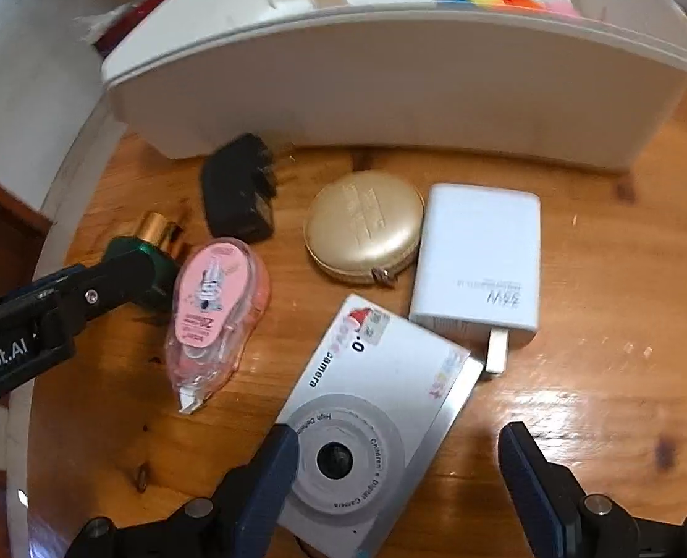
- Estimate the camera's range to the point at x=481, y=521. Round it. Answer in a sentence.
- That's 4 in.
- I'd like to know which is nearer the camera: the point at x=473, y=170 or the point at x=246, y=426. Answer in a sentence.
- The nearer one is the point at x=246, y=426.
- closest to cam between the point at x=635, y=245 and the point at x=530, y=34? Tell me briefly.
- the point at x=530, y=34
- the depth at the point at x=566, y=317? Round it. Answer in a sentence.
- Its depth is about 5 in.
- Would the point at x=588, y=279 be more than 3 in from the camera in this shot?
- Yes.
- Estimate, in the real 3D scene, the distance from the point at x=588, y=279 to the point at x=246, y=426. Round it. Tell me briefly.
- About 6 in apart.
